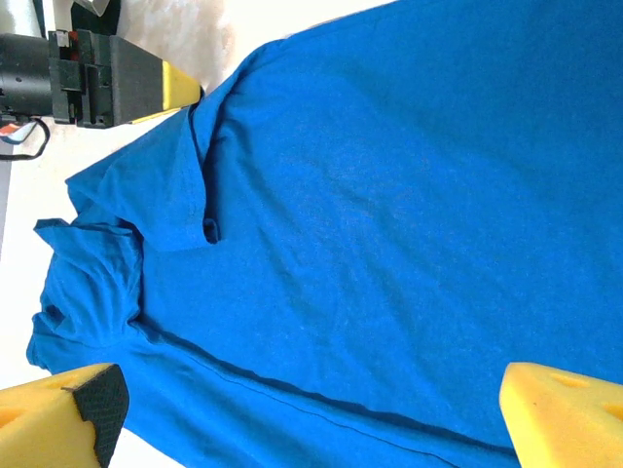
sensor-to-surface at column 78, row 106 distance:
10.4 inches.
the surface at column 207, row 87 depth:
13.5 inches.
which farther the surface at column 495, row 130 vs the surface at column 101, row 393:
The surface at column 495, row 130.
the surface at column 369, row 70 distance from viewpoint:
9.7 inches.
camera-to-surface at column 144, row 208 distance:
13.8 inches.
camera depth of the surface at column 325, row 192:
10.3 inches.
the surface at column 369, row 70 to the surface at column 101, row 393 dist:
9.1 inches.
